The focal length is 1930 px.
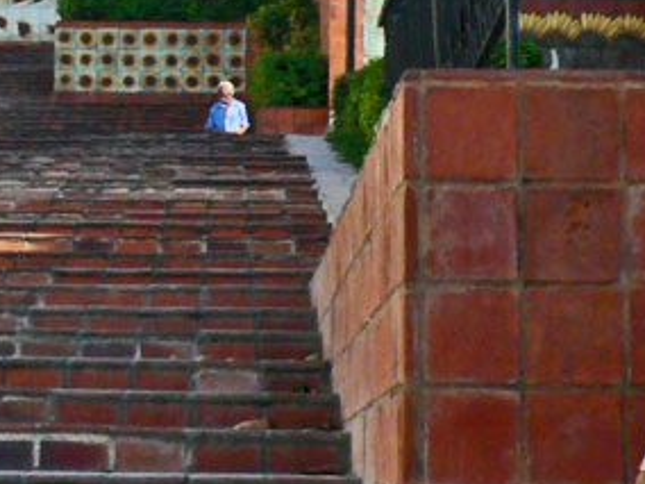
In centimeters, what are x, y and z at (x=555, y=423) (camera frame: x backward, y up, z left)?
(-484, -45, -57)

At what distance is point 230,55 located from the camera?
23589 mm

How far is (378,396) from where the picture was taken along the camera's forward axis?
5581mm

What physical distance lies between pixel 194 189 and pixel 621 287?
322 inches

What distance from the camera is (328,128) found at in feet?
62.6

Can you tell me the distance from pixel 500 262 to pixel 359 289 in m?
1.44

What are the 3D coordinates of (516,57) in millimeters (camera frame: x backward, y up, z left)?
(-5104, 478, -502)

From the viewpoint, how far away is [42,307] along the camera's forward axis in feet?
29.6

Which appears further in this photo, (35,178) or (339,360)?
(35,178)

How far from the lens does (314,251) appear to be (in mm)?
10815

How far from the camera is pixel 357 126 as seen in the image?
1526 cm

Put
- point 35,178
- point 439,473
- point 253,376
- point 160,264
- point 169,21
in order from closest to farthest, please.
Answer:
point 439,473 < point 253,376 < point 160,264 < point 35,178 < point 169,21

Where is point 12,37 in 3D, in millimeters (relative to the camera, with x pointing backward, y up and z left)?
(-28079, 2997, 4527)

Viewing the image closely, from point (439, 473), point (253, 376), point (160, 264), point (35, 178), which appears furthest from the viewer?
point (35, 178)

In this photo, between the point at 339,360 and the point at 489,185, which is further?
the point at 339,360

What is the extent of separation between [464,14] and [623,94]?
1.15 metres

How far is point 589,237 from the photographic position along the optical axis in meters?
4.92

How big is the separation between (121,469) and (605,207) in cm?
254

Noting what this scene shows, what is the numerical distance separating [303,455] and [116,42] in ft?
56.6

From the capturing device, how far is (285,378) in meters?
7.85

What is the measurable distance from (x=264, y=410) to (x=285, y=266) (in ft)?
9.65

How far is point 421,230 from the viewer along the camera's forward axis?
4931 mm
